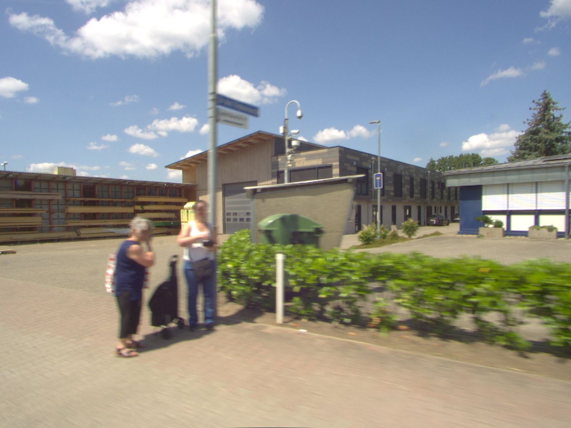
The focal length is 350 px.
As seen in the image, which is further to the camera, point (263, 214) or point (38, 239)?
point (38, 239)

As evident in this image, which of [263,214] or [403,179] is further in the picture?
[403,179]

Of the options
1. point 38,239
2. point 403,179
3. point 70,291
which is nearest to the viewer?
point 70,291

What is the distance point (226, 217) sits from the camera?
3947cm

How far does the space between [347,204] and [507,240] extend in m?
12.8

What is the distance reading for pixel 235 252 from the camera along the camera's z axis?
18.0ft

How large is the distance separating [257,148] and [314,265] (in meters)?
32.4

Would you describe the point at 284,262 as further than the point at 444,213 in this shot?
No

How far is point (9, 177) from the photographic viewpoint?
96.0 feet

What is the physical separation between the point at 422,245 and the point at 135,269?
13621mm

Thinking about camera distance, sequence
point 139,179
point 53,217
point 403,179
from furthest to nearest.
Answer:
point 403,179, point 139,179, point 53,217

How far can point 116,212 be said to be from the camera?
117 ft

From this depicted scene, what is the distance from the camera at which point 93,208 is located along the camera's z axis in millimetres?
33772

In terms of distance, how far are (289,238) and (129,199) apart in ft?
118

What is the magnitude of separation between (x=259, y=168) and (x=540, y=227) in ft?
80.5

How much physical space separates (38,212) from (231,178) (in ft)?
60.0

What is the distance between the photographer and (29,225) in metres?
29.5

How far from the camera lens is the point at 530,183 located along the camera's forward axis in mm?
17172

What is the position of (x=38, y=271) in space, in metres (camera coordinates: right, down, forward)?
(-6.54, 1.46, 8.96)

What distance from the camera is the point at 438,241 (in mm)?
16950

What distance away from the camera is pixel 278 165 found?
34.0 m

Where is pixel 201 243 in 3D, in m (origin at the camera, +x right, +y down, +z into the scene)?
(-1.06, 0.35, 4.34)

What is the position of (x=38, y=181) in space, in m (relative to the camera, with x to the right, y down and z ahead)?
(-22.72, -2.89, 31.24)
